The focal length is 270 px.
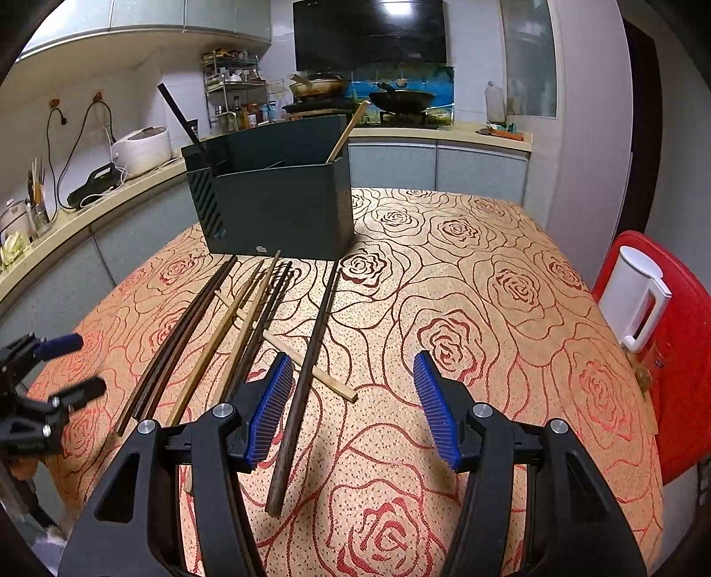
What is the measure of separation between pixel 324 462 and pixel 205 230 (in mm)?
338

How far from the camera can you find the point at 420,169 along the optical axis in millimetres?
1003

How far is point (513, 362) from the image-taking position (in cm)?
18.2

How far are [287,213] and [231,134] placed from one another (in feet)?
0.461

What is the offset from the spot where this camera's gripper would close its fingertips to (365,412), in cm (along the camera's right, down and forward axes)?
(0.7, 4.2, 3.5)

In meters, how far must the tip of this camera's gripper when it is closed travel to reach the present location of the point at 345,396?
0.052

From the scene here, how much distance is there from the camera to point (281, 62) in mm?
1244

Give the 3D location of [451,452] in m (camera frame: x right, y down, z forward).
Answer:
(0.028, 0.046, 0.065)

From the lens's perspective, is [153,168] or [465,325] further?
[153,168]

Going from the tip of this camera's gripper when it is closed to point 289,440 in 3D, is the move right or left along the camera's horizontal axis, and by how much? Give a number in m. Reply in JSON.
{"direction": "left", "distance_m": 0.039}

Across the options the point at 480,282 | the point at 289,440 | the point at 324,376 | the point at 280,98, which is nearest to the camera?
the point at 289,440

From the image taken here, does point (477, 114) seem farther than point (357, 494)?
Yes

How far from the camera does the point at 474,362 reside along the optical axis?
0.187 m

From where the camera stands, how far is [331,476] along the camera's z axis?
129mm

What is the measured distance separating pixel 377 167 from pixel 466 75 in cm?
86.3

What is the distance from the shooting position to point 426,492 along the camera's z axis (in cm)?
11.6

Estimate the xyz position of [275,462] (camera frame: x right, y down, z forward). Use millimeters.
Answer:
(-47, 102, 136)

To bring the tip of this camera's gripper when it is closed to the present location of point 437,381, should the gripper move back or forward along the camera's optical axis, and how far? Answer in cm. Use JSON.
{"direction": "back", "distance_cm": 3.4}

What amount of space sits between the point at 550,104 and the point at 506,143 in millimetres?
269

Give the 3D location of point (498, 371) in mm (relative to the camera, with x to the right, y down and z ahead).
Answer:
(108, 60, 178)

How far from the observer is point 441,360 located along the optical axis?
19.3cm

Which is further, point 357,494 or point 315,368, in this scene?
point 315,368

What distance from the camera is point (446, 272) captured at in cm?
28.7

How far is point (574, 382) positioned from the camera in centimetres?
15.4

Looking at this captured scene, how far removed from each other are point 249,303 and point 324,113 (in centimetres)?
115.9

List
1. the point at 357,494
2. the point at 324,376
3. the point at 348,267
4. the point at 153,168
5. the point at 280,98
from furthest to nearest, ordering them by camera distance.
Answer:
the point at 280,98, the point at 153,168, the point at 348,267, the point at 324,376, the point at 357,494

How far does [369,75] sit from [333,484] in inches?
68.63
